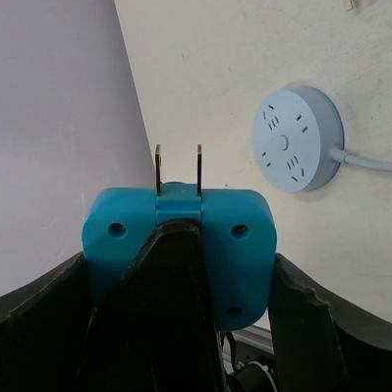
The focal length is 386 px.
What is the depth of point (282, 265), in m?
0.129
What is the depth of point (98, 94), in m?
0.773
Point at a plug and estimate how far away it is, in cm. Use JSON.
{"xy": [232, 234], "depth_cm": 13.0}
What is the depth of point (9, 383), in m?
0.080
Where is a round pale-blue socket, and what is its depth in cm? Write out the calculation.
Position in the image: (296, 139)
Opposite edges: (298, 85), (298, 192)
Apparent size = 192 − 85 = 107 px
Actual size ≈ 9.9 cm
Depth = focal length × actual size ÷ apparent size = 386 × 9.9 ÷ 107 = 35.7 cm
